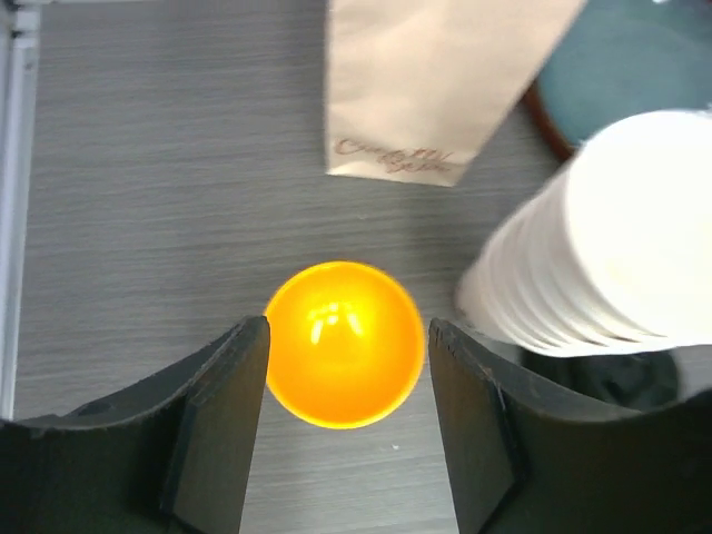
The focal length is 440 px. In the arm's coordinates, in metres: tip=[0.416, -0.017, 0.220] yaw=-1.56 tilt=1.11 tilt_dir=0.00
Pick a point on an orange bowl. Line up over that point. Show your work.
Orange bowl: at (345, 345)
Going straight down, the gripper lands at: (343, 350)
Error right in the image ≈ 0.001 m
Error up in the image ≈ 0.003 m
Image right, in the arm's axes = (cos(yaw), sin(yaw)) = (cos(-1.56), sin(-1.56)) = (0.011, -1.000)
Image up, in the arm's axes = (-sin(yaw), cos(yaw)) = (1.000, 0.011)
Move = error right * image right + error up * image up = 0.001 * (0.011, -1.000) + 0.003 * (1.000, 0.011) = (0.003, -0.001) m
New position = tip + move = (0.416, -0.017) + (0.003, -0.001) = (0.419, -0.018) m
Length of the move = sqrt(0.003^2 + (-0.001)^2) = 0.003 m
Lined up already (within 0.02 m)? 0.003 < 0.02, so yes
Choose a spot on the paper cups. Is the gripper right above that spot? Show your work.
Paper cups: at (601, 245)
Going straight down, the gripper lands at: (343, 350)
Error right in the image ≈ 0.091 m
Error up in the image ≈ 0.027 m
Image right, in the arm's axes = (cos(yaw), sin(yaw)) = (cos(-1.56), sin(-1.56)) = (0.011, -1.000)
Image up, in the arm's axes = (-sin(yaw), cos(yaw)) = (1.000, 0.011)
Move = error right * image right + error up * image up = 0.091 * (0.011, -1.000) + 0.027 * (1.000, 0.011) = (0.028, -0.091) m
New position = tip + move = (0.416, -0.017) + (0.028, -0.091) = (0.444, -0.108) m
Length of the move = sqrt(0.028^2 + (-0.091)^2) = 0.095 m
Lined up (within 0.02 m)? 0.095 >= 0.02, so no
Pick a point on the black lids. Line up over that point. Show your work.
Black lids: at (623, 378)
Going straight down, the gripper lands at: (343, 350)
Error right in the image ≈ 0.186 m
Error up in the image ≈ -0.022 m
Image right, in the arm's axes = (cos(yaw), sin(yaw)) = (cos(-1.56), sin(-1.56)) = (0.011, -1.000)
Image up, in the arm's axes = (-sin(yaw), cos(yaw)) = (1.000, 0.011)
Move = error right * image right + error up * image up = 0.186 * (0.011, -1.000) + (-0.022) * (1.000, 0.011) = (-0.020, -0.186) m
New position = tip + move = (0.416, -0.017) + (-0.020, -0.186) = (0.396, -0.203) m
Length of the move = sqrt((-0.020)^2 + (-0.186)^2) = 0.187 m
Lined up already (within 0.02 m)? 0.187 >= 0.02, so no
